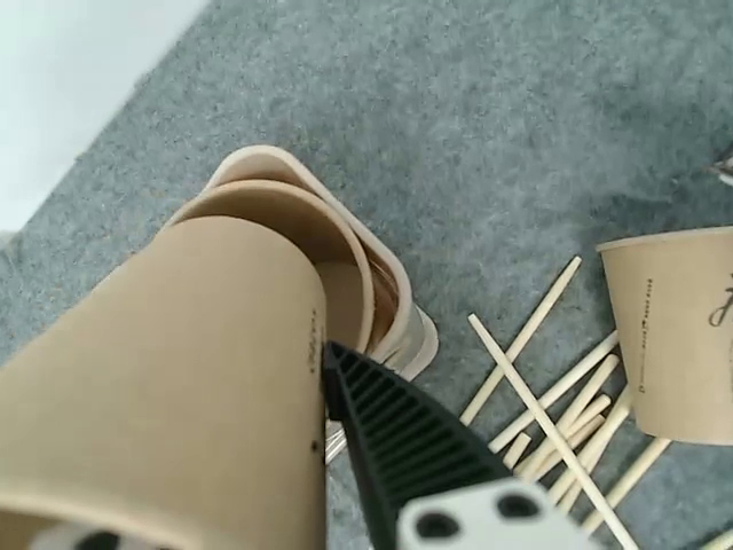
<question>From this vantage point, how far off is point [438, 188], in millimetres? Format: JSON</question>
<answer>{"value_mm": 315}</answer>
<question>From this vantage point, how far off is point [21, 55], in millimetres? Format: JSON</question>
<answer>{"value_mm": 314}</answer>
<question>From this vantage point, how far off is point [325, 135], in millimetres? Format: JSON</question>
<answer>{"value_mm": 336}</answer>
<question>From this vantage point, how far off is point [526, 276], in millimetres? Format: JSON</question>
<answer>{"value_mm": 297}</answer>
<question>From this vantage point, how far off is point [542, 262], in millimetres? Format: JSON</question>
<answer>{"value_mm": 297}</answer>
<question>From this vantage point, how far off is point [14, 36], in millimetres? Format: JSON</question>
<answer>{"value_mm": 303}</answer>
